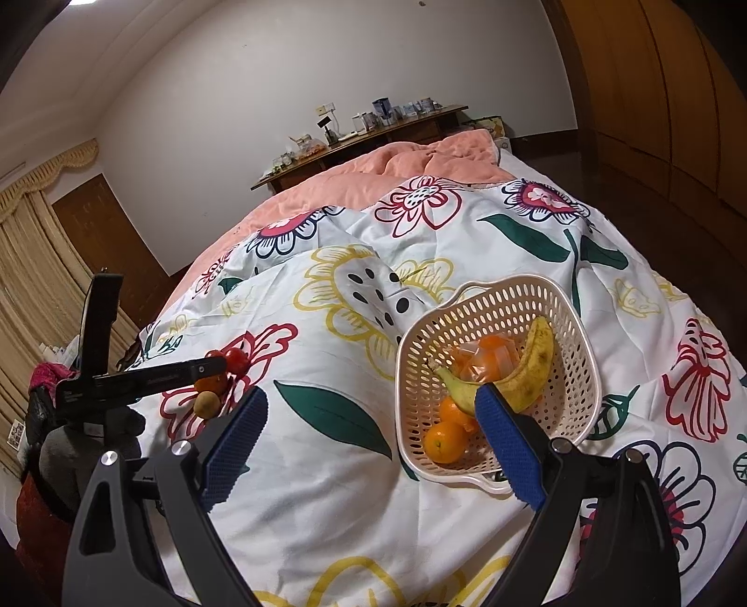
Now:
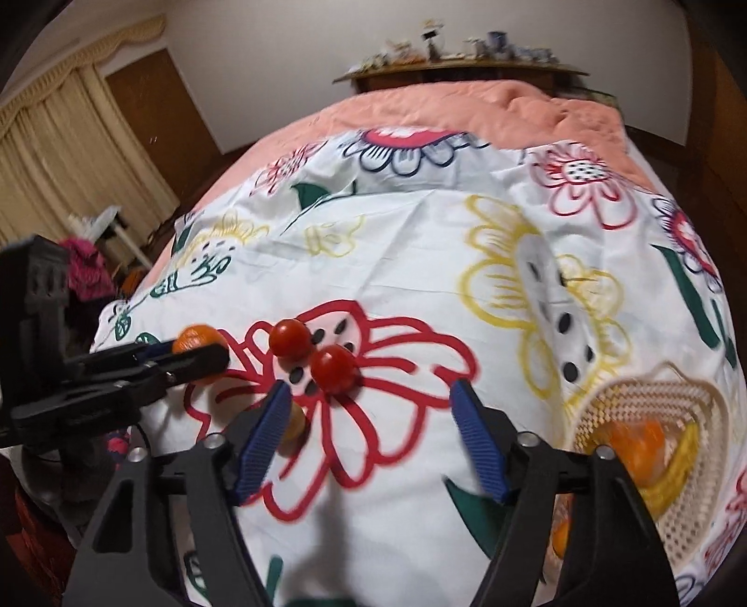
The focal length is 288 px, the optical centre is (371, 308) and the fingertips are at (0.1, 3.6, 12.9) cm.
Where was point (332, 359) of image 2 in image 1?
[230, 354]
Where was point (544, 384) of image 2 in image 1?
[352, 333]
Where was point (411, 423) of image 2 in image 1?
[264, 367]
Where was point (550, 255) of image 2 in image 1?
[384, 265]
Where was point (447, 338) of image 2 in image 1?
[284, 325]
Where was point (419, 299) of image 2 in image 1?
[275, 315]
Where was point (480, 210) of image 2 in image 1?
[318, 256]
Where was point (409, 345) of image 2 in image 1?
[268, 337]
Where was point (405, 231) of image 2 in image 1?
[273, 285]
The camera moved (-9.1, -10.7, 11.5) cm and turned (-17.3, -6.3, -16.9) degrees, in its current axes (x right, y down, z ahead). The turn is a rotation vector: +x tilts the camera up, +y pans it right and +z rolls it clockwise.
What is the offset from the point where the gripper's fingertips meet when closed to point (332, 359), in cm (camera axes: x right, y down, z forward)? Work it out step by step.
In image 1: (230, 354)
Lens distortion: small
Without the rotation = (230, 354) rotated by (17.3, 6.3, 16.9) degrees = (271, 230)
Disparity in y = 230 − 359 = -129 px
Pixels from centre = 230 − 308 = -78 px
Depth = (focal length × move down − pixels from centre × move ahead) ÷ disparity = (288 × (-10.7) − (-78) × 11.5) ÷ (-129) = (-3081.6 − (-897)) ÷ (-129) = -2184.6 ÷ (-129) = 16.9 cm
Right of the camera = (x − centre x) × depth ÷ focal length = (332 − 371) × 16.9 ÷ 288 = -2.3 cm
Down from the camera = (y − centre y) × depth ÷ focal length = (359 − 308) × 16.9 ÷ 288 = 3.0 cm
Offset = (right, down, depth) − fingertips = (-2.3, 3.0, 16.9) − (0.1, 3.6, 12.9) = (-2.4, -0.6, 4.0) cm
Is that point where the fingertips would close? no
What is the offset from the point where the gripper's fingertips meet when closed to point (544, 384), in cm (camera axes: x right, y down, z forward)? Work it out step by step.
In image 1: (352, 333)
Lens distortion: too large to triangulate
Depth ≈ 15.4 cm
Right of the camera ≈ 11.0 cm
Down from the camera ≈ 4.9 cm
Offset = (right, down, depth) − fingertips = (11.0, 4.9, 15.4) − (0.1, 3.6, 12.9) = (10.9, 1.3, 2.5) cm
Is that point where the fingertips would close? no
